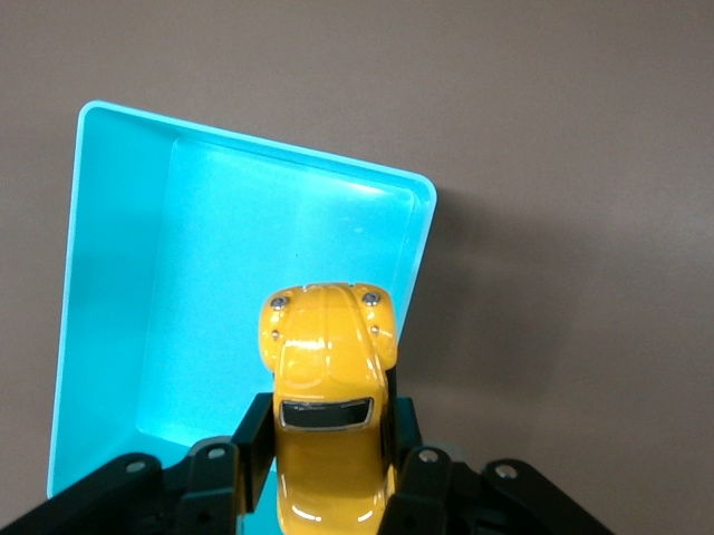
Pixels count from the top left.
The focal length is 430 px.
What's the as-the-crow-flies distance from pixel x=160, y=388 to pixel x=343, y=123, in centimeters? Roughly is fine. Don't use digits. Thirty-one centimetres
Guess how far pixel x=412, y=467 is from the lens. Use centimeters. Roughly is fine. Don't use digits. Eleven centimetres
What distance separates pixel x=427, y=426 from the camera, in centimeters? Roughly is fine. Don't use digits. Forty-one centimetres
Taking depth into account, what's the distance between pixel x=412, y=467 and pixel x=555, y=390, in centimeters? Roughly is fine. Don't use digits. Thirty-two centimetres
Depth of pixel x=343, y=123 from the viewer, in centimeters? Roughly is fine. Don't use digits. Thirty-six centimetres
